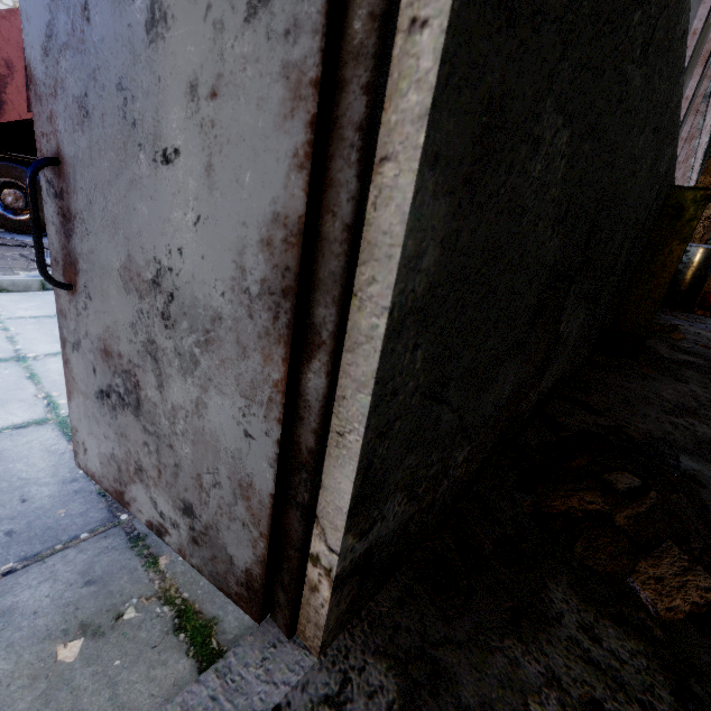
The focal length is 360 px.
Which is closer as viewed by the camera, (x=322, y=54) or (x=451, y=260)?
(x=322, y=54)

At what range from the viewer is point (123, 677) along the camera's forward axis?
1.06 meters

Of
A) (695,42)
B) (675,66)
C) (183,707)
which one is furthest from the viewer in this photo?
(695,42)

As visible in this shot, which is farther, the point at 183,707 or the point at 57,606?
the point at 57,606

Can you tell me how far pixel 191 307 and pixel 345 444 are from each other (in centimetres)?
56

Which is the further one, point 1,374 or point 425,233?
point 1,374

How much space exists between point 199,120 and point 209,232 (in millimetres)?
244

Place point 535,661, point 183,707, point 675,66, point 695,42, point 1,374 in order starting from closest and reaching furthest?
point 183,707 → point 535,661 → point 675,66 → point 1,374 → point 695,42

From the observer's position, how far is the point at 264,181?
766 mm

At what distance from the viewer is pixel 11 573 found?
1280 mm

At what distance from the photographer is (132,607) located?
1244 mm

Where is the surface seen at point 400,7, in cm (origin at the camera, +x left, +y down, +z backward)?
(-8, -59, -61)

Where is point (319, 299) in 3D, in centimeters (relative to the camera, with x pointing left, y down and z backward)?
(8, -13, -80)

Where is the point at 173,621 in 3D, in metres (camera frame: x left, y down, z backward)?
(0.62, 0.90, -1.22)

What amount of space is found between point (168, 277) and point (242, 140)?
44 centimetres

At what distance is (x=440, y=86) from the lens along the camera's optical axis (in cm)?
60

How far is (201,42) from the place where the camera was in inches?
30.3

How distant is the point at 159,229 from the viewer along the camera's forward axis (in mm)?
979

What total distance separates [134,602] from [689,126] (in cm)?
720

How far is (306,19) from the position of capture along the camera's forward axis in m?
0.64

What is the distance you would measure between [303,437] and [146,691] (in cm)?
90

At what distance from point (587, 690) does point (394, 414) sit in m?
1.15

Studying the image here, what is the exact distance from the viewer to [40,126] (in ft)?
3.85
